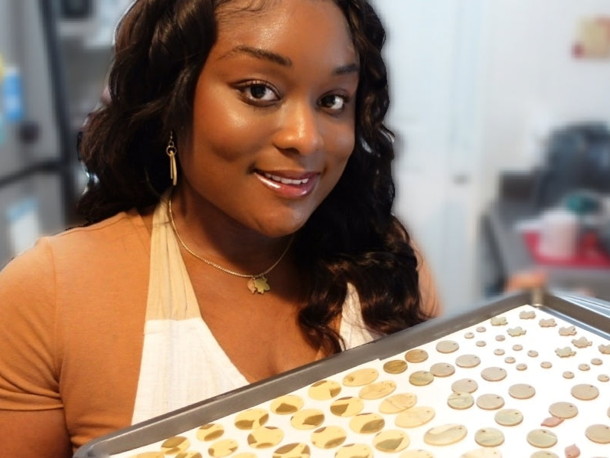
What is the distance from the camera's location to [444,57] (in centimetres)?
172

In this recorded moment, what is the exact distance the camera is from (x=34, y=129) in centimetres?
183

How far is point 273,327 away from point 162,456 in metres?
0.29

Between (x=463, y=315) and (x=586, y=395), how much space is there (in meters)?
0.13

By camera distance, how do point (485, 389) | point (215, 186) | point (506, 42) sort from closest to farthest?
point (485, 389)
point (215, 186)
point (506, 42)

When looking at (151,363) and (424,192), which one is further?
(424,192)

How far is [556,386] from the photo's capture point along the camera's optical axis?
495mm

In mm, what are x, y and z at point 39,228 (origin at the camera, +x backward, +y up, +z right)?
(-1973, 1, -807)

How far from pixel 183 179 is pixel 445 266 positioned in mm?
1293

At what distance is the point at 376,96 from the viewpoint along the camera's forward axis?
2.40 feet

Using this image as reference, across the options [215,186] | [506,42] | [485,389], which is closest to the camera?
[485,389]

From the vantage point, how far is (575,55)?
1.67m

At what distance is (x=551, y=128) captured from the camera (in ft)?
5.61

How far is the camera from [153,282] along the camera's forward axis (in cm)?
66

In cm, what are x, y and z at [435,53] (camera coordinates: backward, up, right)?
(-172, 46, 34)

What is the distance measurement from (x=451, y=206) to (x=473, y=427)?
4.65 ft

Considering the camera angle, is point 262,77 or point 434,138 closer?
point 262,77

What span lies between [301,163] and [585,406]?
308mm

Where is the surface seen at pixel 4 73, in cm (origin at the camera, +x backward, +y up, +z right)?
(-175, 42, -81)

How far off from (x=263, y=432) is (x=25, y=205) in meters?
1.65

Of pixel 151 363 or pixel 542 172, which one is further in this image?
pixel 542 172

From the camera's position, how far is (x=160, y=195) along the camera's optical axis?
74cm

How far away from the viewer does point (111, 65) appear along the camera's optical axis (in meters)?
0.67
